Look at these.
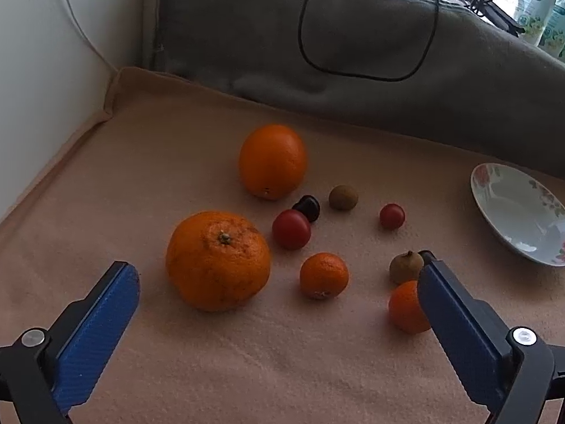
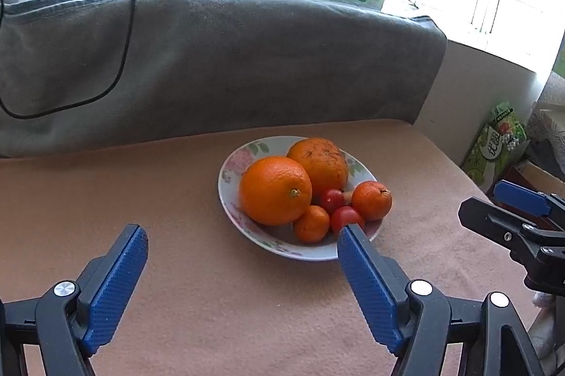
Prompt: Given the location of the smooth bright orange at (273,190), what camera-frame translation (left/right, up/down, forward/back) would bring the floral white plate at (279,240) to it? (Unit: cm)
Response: 0.8 to the left / 5.1 up / 2.1 back

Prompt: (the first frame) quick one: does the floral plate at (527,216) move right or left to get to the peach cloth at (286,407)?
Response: left

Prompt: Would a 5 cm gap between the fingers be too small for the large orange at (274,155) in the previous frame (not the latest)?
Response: yes

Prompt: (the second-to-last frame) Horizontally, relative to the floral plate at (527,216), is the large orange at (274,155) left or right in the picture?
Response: left

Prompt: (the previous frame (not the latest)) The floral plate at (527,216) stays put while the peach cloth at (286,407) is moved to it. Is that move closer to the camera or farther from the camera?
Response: farther

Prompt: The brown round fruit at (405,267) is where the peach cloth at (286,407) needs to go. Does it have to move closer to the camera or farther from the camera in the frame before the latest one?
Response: farther

